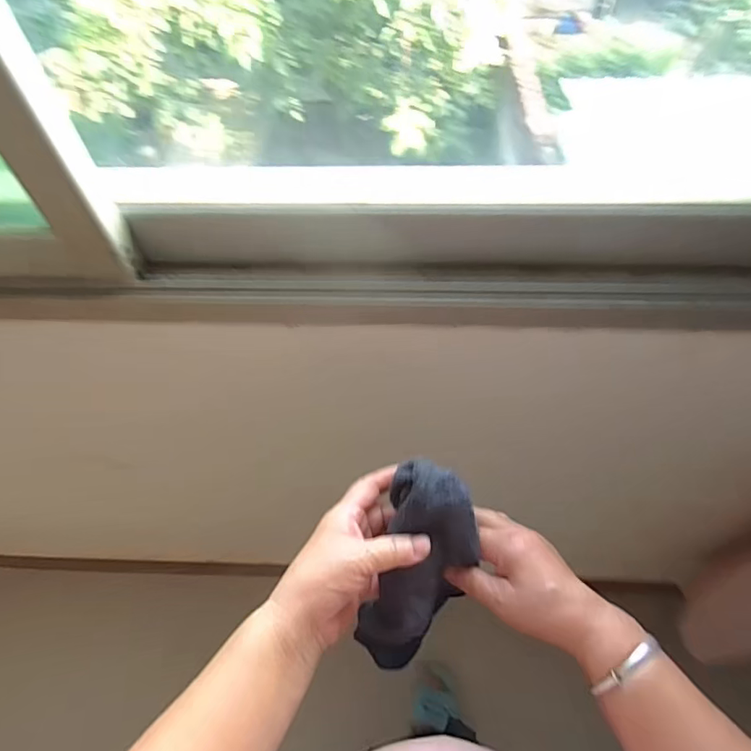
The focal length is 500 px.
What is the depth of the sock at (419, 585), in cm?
36.7
